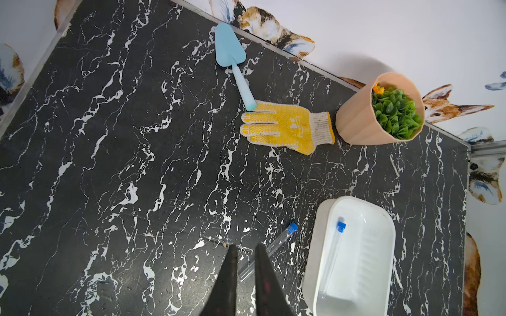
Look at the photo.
Question: Measuring in pixels up from the bottom edge of the photo, is the potted plant at a lesser height than the light-blue trowel?
Answer: yes

Question: In a horizontally mirrored copy of this shot, the potted plant sits on which side of the yellow glove, right or left?
Answer: left

Question: Which side of the potted plant do I nudge, left or right, so it ends up closer to the middle of the image?
Answer: right

Question: With y measured downward from the top of the image, whose center has the lower y number, the potted plant or the light-blue trowel?
Answer: the light-blue trowel

